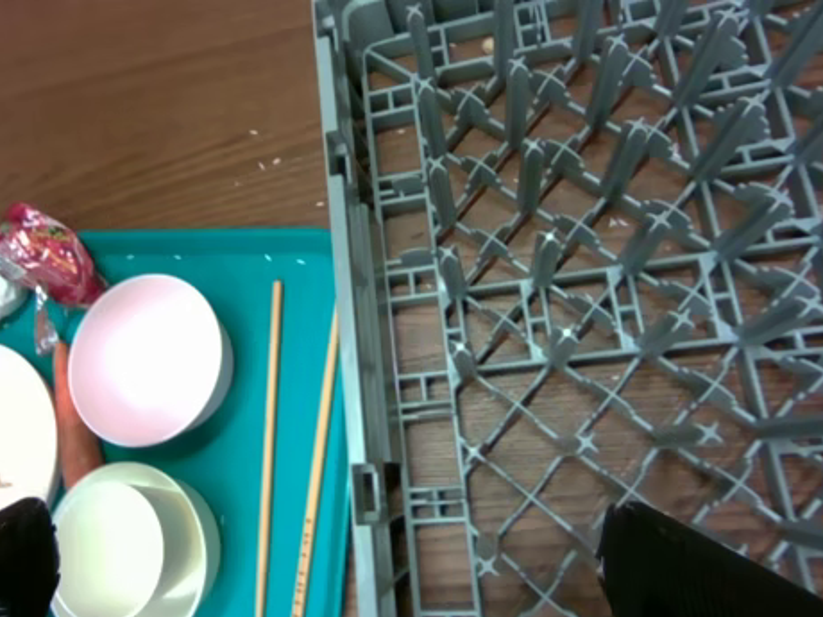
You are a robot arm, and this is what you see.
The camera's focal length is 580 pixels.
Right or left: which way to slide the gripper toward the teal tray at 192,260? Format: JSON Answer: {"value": "left"}
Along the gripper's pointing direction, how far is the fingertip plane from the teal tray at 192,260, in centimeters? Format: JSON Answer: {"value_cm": 36.6}
